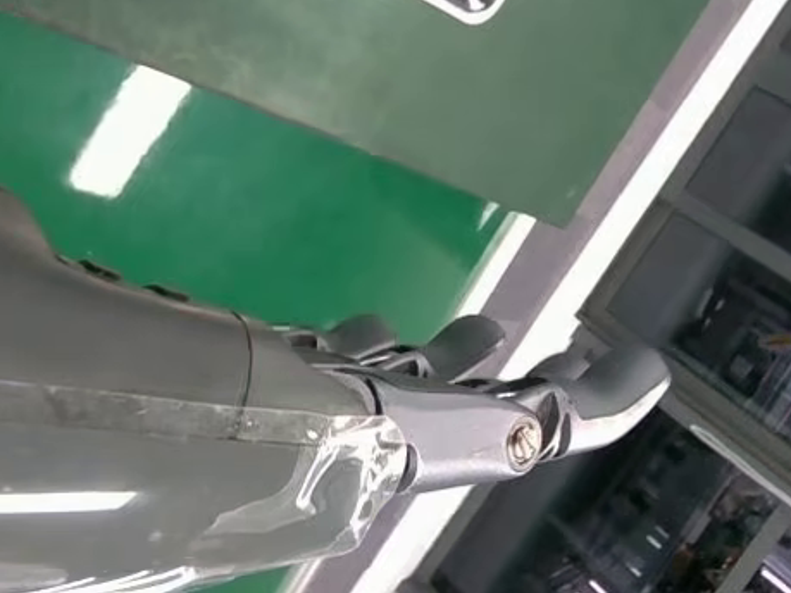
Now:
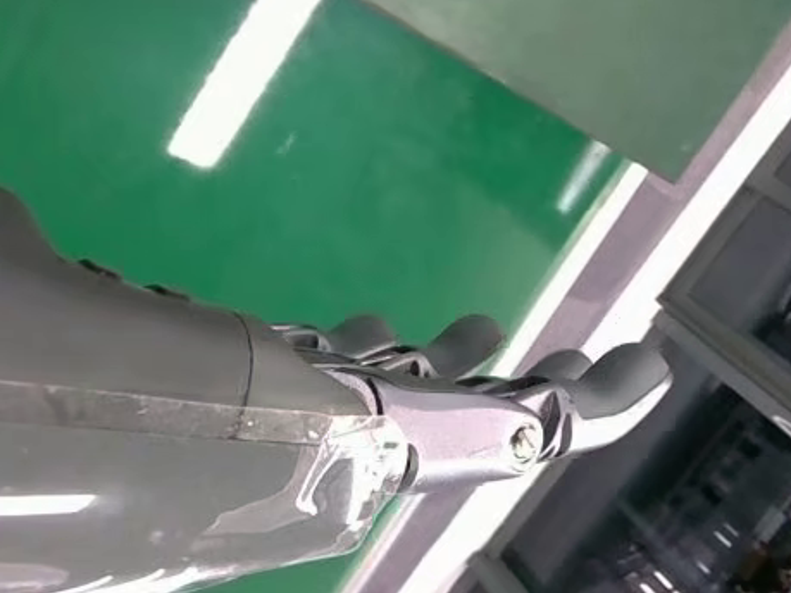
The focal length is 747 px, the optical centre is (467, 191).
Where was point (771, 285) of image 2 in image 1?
[687, 293]
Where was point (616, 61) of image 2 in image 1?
[491, 119]
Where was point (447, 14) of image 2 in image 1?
[302, 93]
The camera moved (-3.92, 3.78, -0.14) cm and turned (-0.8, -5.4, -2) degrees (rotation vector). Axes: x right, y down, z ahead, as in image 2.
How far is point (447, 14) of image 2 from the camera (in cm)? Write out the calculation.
Match in image 1: (302, 93)
Lens distortion: small
Without the rotation = (302, 93) rotated by (0.8, 5.4, 2) degrees = (378, 80)
Shift in x = 378 - 447 = -69 px
Pixels from centre = 378 - 467 = -89 px
Depth = (focal length · move right - pixels from centre · move ahead) / shift = (747 · (-3.92) - (-89) · (-0.14)) / (-69) = (-2928.24 - 12.46) / (-69) = -2940.7 / (-69) = 42.6 cm
